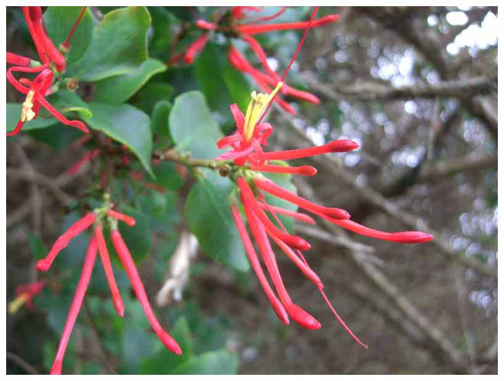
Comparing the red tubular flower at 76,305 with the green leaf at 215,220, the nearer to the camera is the red tubular flower.
